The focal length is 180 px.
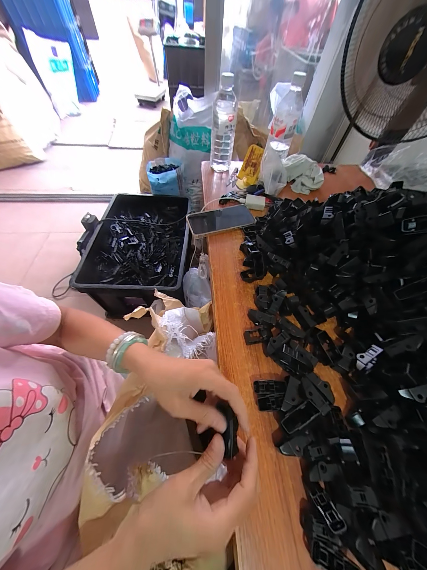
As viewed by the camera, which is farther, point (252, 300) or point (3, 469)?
point (252, 300)

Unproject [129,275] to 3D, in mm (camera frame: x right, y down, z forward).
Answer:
(-352, -40, 770)

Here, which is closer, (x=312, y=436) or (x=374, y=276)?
(x=312, y=436)

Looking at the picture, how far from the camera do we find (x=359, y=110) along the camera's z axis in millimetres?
1008

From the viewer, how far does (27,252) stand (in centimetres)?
119.0

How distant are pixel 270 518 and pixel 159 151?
1434 millimetres

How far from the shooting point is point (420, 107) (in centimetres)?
56.7

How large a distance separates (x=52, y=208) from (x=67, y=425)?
167.9 centimetres

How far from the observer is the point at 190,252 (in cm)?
105.2

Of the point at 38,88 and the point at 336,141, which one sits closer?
the point at 336,141

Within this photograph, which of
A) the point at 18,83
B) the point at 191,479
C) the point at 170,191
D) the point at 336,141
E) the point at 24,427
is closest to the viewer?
the point at 191,479

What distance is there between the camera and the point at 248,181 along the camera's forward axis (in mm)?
548

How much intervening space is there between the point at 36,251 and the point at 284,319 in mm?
1568

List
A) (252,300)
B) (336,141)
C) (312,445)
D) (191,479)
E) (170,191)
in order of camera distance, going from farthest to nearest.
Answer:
(336,141), (170,191), (252,300), (312,445), (191,479)

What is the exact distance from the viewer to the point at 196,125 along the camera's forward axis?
3.139 feet

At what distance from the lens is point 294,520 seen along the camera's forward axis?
8.28 inches

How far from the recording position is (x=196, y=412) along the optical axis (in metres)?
0.196

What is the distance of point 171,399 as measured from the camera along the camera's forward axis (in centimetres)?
19.8

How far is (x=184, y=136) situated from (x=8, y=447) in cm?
123.8

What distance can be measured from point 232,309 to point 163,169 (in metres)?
0.914

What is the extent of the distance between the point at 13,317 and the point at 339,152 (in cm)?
169.5

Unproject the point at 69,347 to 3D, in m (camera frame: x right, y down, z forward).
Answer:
(-0.226, 0.098, 0.290)

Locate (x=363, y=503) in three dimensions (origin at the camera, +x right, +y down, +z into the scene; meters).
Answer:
(0.160, 0.233, 0.197)
